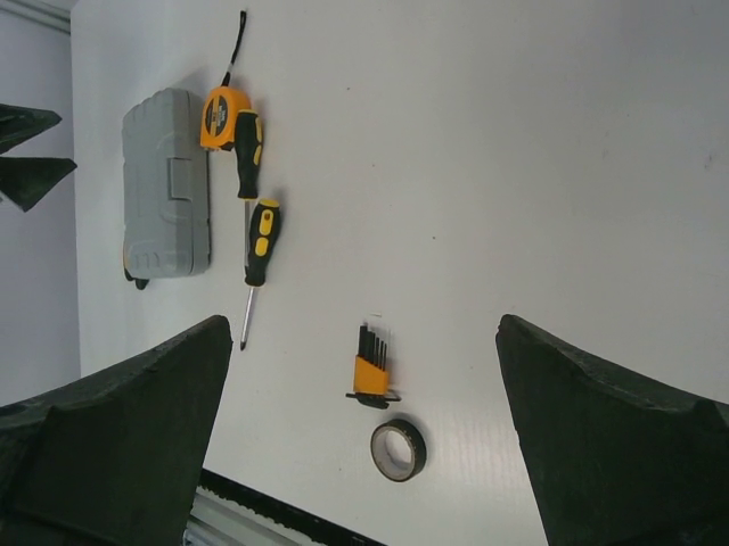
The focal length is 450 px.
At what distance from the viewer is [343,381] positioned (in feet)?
1.193

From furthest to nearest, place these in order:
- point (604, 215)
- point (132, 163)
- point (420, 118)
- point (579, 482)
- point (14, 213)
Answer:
point (14, 213), point (132, 163), point (420, 118), point (604, 215), point (579, 482)

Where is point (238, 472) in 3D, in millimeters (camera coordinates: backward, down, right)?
(-460, 208, -135)

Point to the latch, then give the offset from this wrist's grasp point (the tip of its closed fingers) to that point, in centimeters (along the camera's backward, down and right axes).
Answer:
(182, 176), offset (-30.7, -11.6, -18.9)

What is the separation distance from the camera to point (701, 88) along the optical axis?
0.699 feet

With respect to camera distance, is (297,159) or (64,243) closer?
(297,159)

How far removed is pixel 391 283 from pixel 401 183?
0.242 feet

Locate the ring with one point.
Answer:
[398, 448]

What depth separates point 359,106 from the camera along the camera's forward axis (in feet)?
1.145

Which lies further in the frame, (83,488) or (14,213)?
(14,213)

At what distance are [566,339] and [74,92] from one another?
86.8 cm

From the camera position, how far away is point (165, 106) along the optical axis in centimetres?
45.4

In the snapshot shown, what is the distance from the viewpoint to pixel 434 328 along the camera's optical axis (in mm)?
309

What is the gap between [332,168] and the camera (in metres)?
0.369

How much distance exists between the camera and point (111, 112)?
2.149 ft

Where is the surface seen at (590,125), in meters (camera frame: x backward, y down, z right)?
(-0.244, -0.082, 0.123)

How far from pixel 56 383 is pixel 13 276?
0.655ft

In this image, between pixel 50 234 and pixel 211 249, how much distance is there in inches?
19.43

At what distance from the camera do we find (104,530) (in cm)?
7.8
